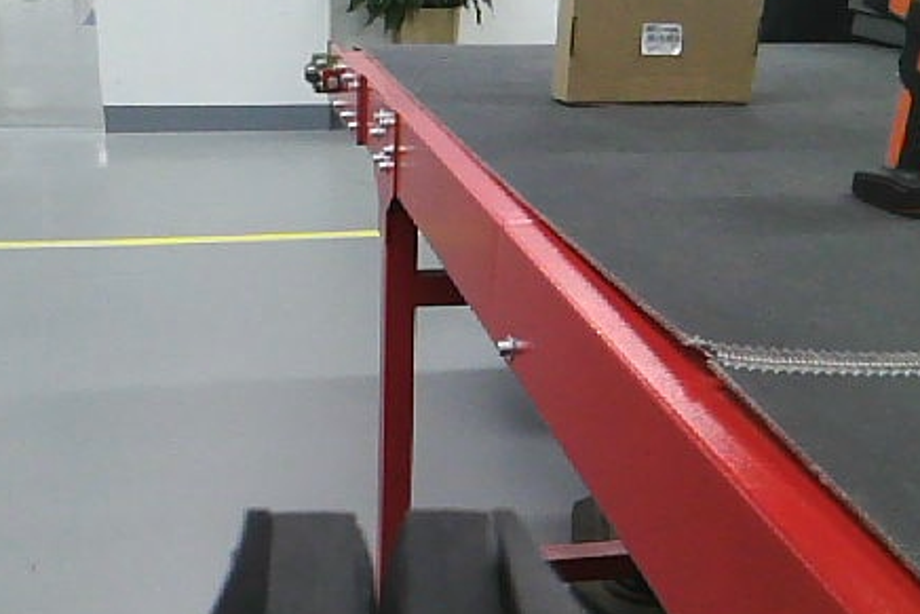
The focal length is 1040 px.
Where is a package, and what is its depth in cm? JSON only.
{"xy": [644, 32], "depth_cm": 118.6}
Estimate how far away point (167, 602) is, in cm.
153.2
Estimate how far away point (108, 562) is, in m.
1.618
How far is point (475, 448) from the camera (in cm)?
196.7
